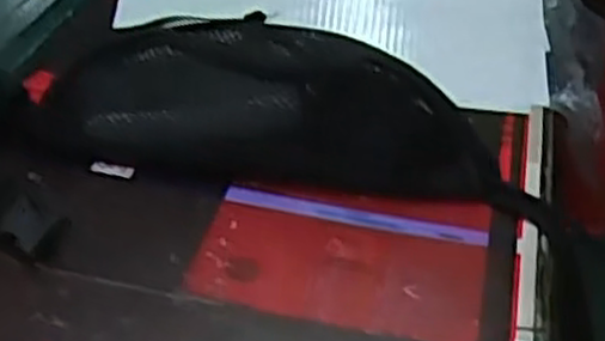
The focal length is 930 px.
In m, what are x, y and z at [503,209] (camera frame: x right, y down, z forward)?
(0.123, 0.024, 0.563)

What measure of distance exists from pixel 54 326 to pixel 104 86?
195 millimetres

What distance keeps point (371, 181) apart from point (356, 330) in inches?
4.79

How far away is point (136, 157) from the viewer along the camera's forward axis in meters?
0.600

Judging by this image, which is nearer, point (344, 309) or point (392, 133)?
point (344, 309)

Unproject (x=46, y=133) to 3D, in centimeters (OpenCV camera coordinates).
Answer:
(-16.6, -2.4, 61.4)

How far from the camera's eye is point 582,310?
1.929ft

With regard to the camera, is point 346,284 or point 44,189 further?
point 44,189

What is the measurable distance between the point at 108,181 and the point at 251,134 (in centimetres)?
9.4

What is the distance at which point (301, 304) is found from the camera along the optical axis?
50.3cm

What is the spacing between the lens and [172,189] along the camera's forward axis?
1.933ft

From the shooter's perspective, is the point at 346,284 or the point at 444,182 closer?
the point at 346,284

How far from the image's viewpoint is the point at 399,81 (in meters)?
0.605

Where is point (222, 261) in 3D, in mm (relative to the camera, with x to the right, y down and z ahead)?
(-45, 51, 532)

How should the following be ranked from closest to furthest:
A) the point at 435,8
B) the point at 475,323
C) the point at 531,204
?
the point at 475,323
the point at 531,204
the point at 435,8

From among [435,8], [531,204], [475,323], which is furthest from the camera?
[435,8]

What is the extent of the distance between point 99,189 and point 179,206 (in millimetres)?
51

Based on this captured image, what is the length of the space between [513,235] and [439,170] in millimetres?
61

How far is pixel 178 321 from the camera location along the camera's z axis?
19.33 inches

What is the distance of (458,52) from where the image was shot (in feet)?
2.288

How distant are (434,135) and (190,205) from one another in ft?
0.518

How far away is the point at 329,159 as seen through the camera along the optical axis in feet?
1.899

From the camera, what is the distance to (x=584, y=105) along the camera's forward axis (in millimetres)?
658
